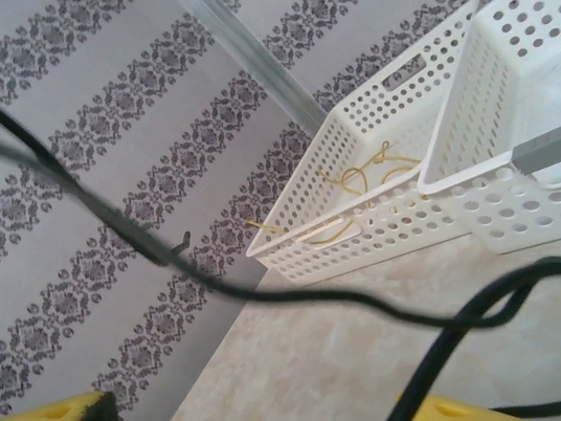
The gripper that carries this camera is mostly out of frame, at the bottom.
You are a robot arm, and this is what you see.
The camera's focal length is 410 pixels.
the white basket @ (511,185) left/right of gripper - Right
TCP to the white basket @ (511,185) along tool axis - 0.167 metres
